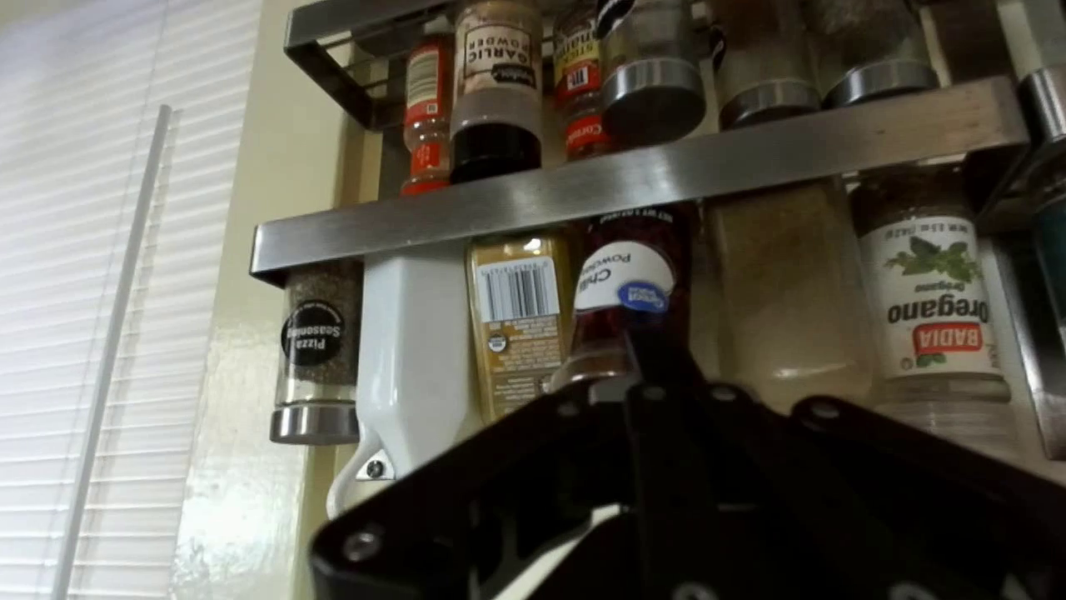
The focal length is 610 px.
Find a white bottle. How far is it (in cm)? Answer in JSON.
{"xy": [416, 332], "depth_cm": 26.1}
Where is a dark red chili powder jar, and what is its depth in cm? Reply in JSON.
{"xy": [620, 267], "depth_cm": 21.2}
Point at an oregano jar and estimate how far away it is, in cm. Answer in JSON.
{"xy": [933, 291], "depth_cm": 21.3}
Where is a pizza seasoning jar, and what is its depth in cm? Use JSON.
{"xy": [320, 342], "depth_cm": 27.7}
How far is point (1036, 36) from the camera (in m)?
0.277
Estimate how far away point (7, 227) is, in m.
0.658
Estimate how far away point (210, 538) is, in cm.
32.8
